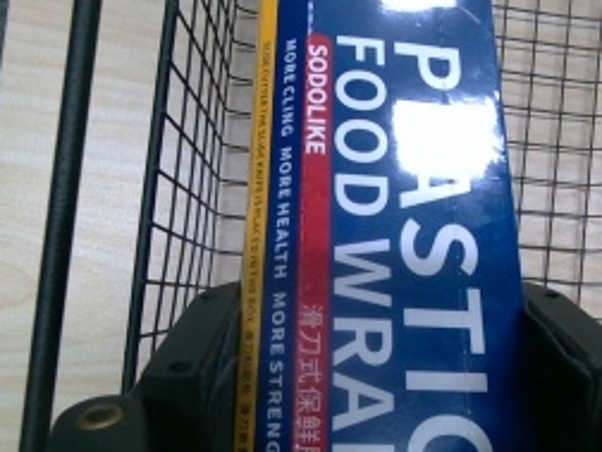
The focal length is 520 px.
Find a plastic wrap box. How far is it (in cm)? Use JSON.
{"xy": [392, 297], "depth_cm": 7.6}
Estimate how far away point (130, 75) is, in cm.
19.0
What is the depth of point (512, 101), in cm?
19.7
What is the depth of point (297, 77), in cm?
8.7
